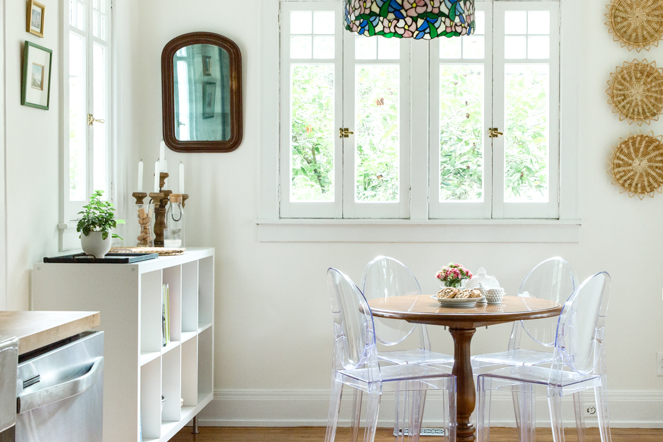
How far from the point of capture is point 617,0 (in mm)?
3899

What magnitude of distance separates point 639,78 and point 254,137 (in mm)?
2054

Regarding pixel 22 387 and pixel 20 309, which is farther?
pixel 20 309

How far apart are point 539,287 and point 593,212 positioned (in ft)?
1.75

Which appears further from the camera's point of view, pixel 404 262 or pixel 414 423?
pixel 404 262

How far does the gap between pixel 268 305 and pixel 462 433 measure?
139cm

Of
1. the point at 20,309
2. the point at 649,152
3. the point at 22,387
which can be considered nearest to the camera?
the point at 22,387

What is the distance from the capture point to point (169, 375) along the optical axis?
3.60m

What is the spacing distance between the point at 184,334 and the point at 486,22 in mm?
2202

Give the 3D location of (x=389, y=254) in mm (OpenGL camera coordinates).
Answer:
(310, -181, -4103)

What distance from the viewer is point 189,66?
4166mm

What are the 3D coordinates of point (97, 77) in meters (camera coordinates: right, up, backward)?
(-1.09, 0.67, -3.76)

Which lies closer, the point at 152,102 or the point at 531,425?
the point at 531,425

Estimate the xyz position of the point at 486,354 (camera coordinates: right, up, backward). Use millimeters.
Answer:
(779, -671, -3826)

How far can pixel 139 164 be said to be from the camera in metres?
3.87

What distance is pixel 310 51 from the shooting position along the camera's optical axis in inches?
163

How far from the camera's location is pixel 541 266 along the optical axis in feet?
12.6

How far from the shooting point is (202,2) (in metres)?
4.19

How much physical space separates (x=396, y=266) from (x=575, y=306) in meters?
1.11

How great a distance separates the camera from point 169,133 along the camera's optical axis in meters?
4.19

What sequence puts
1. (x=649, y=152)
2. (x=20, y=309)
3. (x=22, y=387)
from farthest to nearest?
(x=649, y=152) > (x=20, y=309) > (x=22, y=387)

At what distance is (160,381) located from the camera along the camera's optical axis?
133 inches

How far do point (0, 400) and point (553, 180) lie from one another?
10.3 ft
